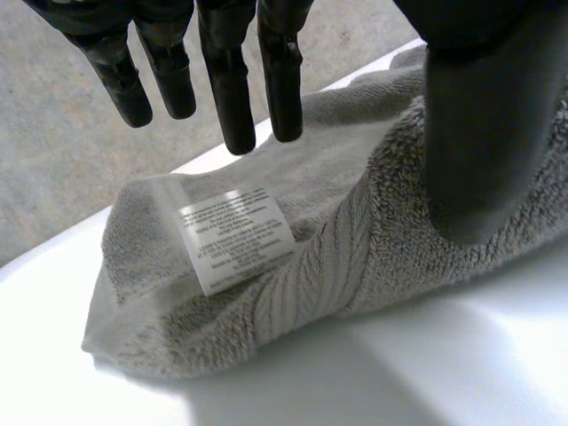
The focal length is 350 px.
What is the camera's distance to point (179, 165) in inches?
25.42

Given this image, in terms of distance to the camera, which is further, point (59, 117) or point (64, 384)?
point (59, 117)

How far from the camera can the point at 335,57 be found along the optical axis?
2.351 ft

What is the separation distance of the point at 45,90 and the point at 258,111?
1.155ft

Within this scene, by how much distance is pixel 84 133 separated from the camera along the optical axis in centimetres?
57.3

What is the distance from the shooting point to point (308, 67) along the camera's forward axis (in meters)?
0.70

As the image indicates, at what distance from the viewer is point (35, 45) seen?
519 mm

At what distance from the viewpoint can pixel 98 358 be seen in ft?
0.79

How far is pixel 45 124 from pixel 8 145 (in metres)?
0.06

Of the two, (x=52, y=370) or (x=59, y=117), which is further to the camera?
(x=59, y=117)

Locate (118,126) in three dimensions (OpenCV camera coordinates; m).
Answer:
(-0.284, -0.153, 0.590)

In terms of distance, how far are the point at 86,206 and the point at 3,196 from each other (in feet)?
0.39

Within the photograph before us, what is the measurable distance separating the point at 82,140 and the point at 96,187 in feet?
0.27

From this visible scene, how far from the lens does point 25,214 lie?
56.8 cm

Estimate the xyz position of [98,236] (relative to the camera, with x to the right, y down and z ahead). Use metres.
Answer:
(-0.260, 0.029, 0.485)

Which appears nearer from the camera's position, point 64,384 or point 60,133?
point 64,384

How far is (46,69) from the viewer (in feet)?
1.74

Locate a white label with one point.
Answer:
(236, 235)
